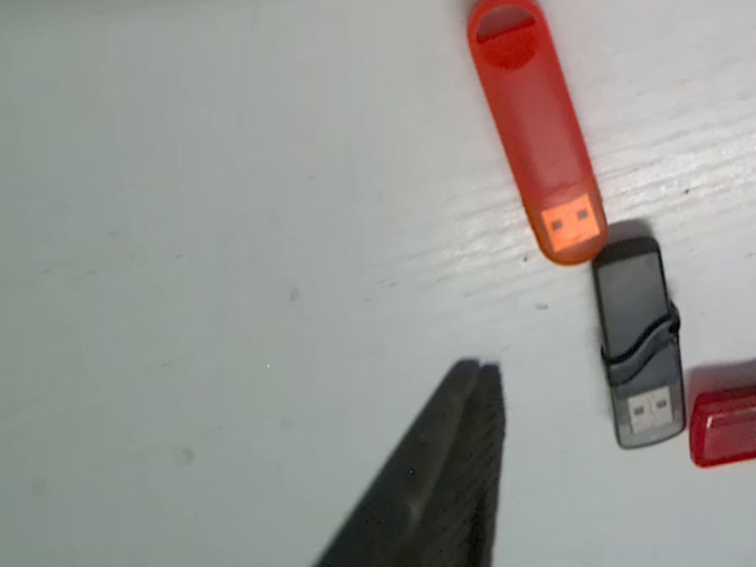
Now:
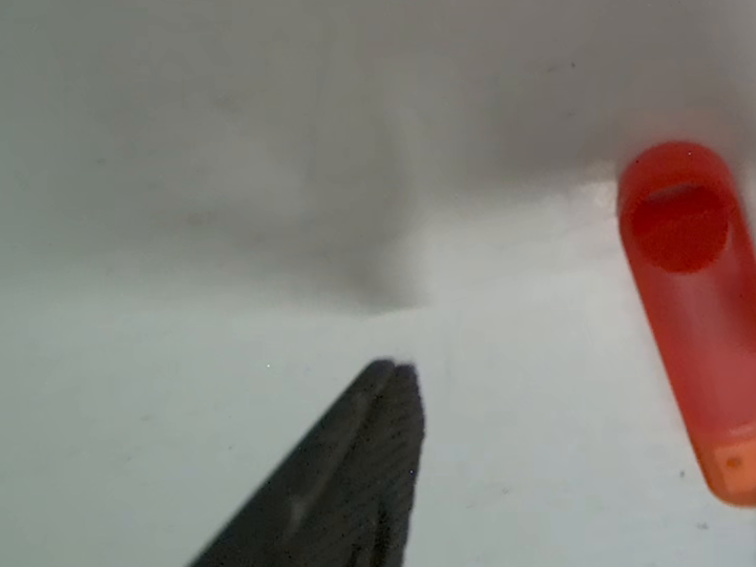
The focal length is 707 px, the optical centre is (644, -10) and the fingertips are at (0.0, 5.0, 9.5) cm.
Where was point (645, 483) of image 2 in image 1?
[496, 264]
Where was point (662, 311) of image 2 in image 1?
[501, 100]
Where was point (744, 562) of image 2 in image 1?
[577, 334]
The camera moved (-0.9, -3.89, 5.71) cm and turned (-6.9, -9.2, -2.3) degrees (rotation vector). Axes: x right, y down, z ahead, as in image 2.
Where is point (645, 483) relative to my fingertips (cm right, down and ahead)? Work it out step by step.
Match in image 1: (496, 264)
Lens distortion: small
Without the rotation = (496, 264) rotated by (6.9, 9.2, 2.3) degrees = (606, 162)
Parallax in y = 162 − 483 = -321 px
Pixels from centre = 162 − (-10) = 172 px
Depth = (focal length × move down − pixels from centre × move ahead) / parallax = (707 × (-3.89) − 172 × 5.71) / (-321) = (-2750.23 − 982.12) / (-321) = -3732.35 / (-321) = 11.6 cm
Right of the camera ≈ 0.0 cm
Down from the camera ≈ 7.6 cm
Offset = (right, down, depth) − fingertips = (0.0, 7.6, 11.6) − (0.0, 5.0, 9.5) = (0.0, 2.6, 2.1) cm
If I closed now, would that point be between the fingertips? no
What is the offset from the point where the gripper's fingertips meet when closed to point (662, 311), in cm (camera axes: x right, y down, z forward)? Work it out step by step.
Match in image 1: (501, 100)
Lens distortion: small
Without the rotation = (501, 100) rotated by (6.9, 9.2, 2.3) degrees = (615, 9)
Parallax in y = 9 − 311 = -302 px
Pixels from centre = 9 − (-10) = 19 px
Depth = (focal length × move down − pixels from centre × move ahead) / parallax = (707 × (-3.89) − 19 × 5.71) / (-302) = (-2750.23 − 108.49) / (-302) = -2858.72 / (-302) = 9.5 cm
Right of the camera ≈ 0.2 cm
Down from the camera ≈ 4.0 cm
Offset = (right, down, depth) − fingertips = (0.2, 4.0, 9.5) − (0.0, 5.0, 9.5) = (0.2, -1.0, 0.0) cm
If I closed now, would that point be between the fingertips? yes
